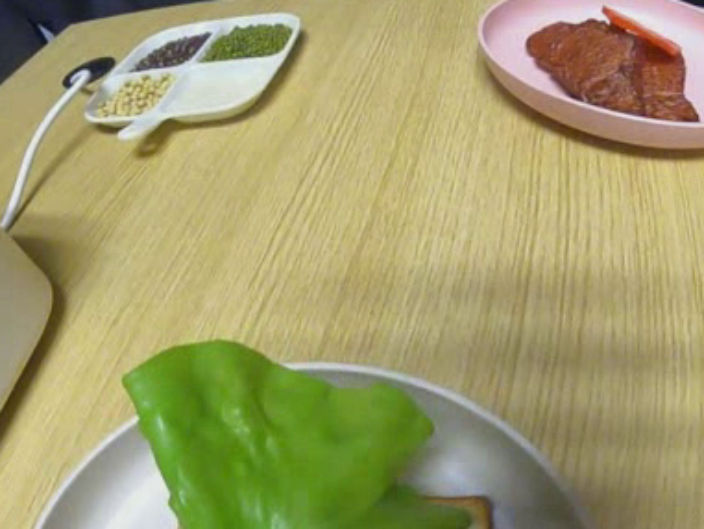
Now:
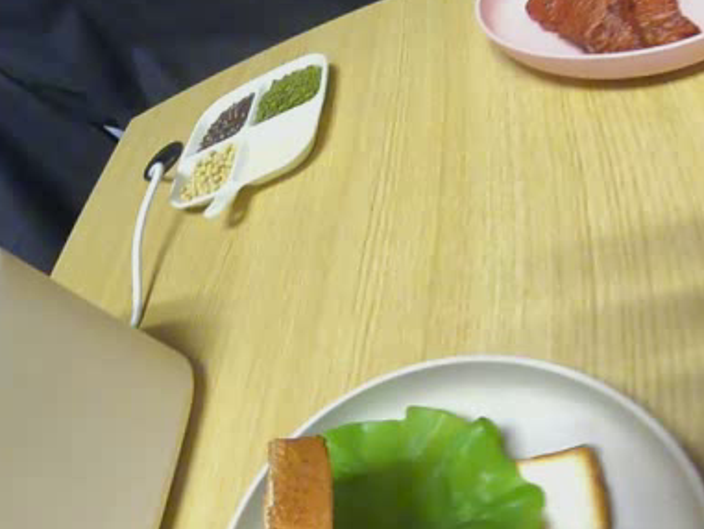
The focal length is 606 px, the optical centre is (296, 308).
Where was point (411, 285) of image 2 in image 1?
[319, 274]
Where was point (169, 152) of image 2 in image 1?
[98, 64]
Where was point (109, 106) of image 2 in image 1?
[52, 7]
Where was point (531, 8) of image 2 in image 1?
[532, 42]
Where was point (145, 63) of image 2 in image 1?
out of view
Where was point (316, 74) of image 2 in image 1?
[284, 34]
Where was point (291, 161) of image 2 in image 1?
[227, 109]
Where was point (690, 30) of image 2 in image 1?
[689, 115]
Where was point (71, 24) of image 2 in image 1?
out of view
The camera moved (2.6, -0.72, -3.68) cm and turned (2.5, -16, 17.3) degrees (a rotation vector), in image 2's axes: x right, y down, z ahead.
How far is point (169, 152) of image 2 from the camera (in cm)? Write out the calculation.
Same point in image 1: (98, 64)
Lens distortion: too large to triangulate
Depth by eye ≈ 61.7 cm
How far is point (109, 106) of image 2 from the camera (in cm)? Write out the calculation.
Same point in image 1: (52, 7)
Lens distortion: too large to triangulate
Depth by eye ≈ 96.9 cm
